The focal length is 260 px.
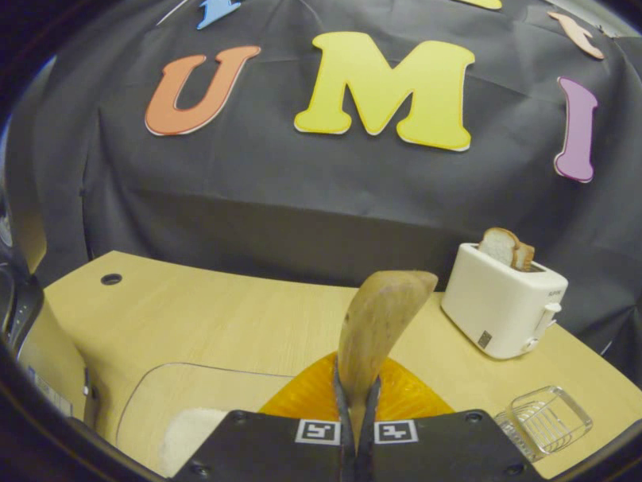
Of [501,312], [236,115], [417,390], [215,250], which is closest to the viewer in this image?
[417,390]

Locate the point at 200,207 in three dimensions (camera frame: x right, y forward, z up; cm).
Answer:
(-28.4, 56.6, 9.3)

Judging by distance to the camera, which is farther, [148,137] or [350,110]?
[148,137]

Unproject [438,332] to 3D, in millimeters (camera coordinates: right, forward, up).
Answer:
(196, 385, -174)

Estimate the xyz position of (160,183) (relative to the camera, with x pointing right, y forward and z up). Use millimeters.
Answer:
(-416, 565, 173)

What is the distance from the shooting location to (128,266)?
50.6cm

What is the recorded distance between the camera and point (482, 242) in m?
0.422

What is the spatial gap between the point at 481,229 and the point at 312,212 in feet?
1.163

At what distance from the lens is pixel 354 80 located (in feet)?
1.481

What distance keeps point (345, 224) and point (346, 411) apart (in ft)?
1.514

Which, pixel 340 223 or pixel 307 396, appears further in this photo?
pixel 340 223

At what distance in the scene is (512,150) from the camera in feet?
1.333

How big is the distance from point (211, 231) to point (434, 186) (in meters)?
0.499

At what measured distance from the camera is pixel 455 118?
16.74 inches

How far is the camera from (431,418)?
62 millimetres

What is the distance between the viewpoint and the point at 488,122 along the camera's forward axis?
408mm

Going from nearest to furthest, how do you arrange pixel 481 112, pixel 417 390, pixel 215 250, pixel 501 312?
pixel 417 390 < pixel 501 312 < pixel 481 112 < pixel 215 250

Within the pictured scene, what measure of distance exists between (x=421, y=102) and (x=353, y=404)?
55.9 centimetres

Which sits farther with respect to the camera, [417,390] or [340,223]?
[340,223]

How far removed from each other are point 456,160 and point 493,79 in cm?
26.3

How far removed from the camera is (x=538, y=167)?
397mm

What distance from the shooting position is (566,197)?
40.0 centimetres

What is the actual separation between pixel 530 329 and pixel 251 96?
727mm
